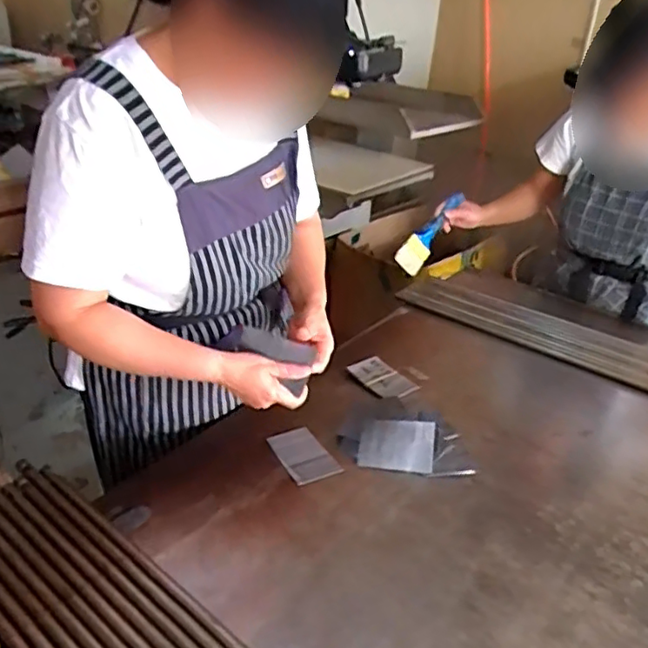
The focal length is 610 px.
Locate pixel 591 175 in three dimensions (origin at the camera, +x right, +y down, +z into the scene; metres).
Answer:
(0.580, -0.322, 1.328)

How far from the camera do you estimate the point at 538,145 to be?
1.44 metres

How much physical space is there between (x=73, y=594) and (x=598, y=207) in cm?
120.2

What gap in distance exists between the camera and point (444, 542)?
79.4 centimetres

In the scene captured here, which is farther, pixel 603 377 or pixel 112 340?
pixel 603 377

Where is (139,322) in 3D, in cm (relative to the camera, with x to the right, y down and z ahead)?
(-25.1, -0.2, 83.3)

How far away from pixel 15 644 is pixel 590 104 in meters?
1.39

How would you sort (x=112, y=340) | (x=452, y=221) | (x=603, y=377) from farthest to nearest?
(x=452, y=221) → (x=603, y=377) → (x=112, y=340)

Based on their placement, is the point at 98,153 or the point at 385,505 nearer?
the point at 98,153

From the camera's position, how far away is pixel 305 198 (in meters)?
1.00

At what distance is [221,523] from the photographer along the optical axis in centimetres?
78.6

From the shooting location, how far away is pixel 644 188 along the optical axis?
4.096ft

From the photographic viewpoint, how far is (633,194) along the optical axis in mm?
1245

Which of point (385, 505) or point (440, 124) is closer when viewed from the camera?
point (385, 505)

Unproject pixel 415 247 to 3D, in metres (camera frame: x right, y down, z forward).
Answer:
(0.210, -0.176, 1.407)

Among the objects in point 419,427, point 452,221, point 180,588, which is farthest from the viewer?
point 452,221

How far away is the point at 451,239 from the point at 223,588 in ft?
5.43

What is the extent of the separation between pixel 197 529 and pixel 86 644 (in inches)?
7.13

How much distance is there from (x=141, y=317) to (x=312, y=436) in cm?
31.3

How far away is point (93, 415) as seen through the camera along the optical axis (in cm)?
96.9

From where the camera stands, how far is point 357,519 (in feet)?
2.66

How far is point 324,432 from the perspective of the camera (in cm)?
95.9

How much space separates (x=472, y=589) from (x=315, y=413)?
358mm
